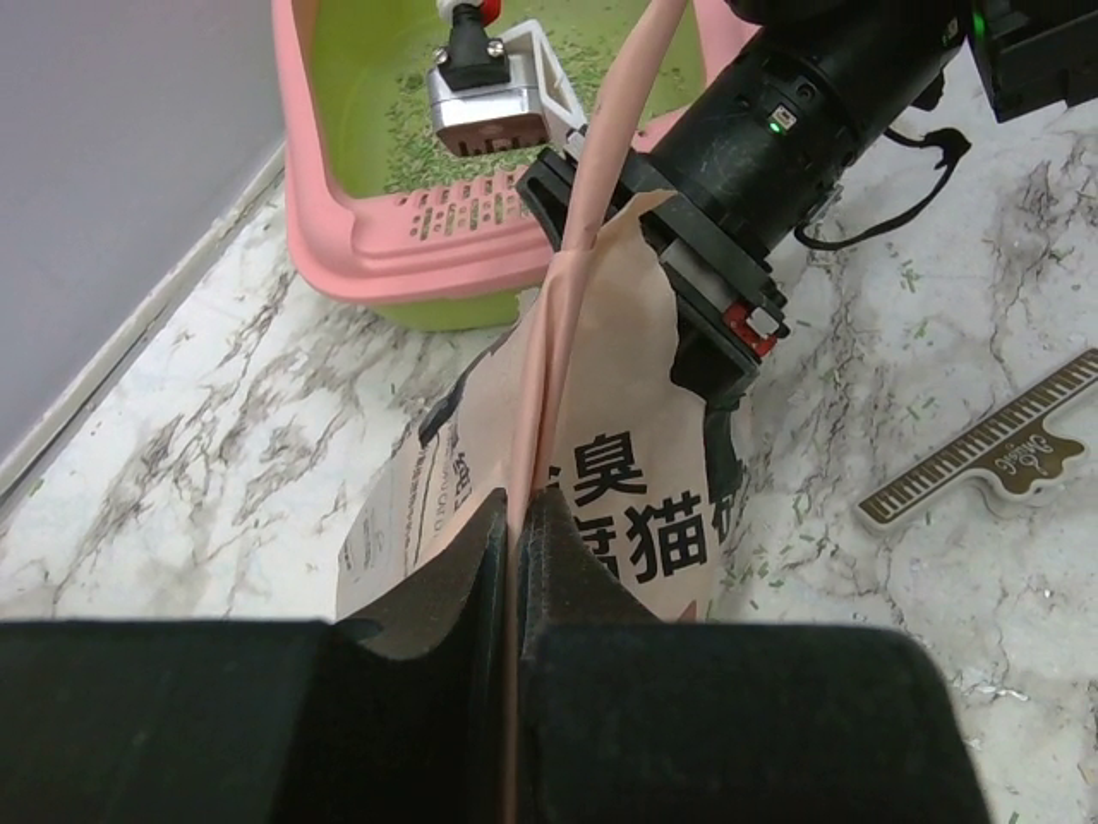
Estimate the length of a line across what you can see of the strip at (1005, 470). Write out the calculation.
Real span ≈ 4.0 cm
Edges: (975, 426), (1022, 495)
Span in the image = sqrt((1022 - 975)^2 + (495 - 426)^2) = 83 px
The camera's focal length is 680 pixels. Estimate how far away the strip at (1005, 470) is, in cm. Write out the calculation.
Depth = focal length * real span / span in the image = 680 * 4.0 / 83 = 32.8 cm
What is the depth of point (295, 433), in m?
0.42
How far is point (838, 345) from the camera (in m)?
0.37
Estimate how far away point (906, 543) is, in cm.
31.7
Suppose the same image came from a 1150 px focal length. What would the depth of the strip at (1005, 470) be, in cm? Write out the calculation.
Depth = focal length * real span / span in the image = 1150 * 4.0 / 83 = 55.4 cm
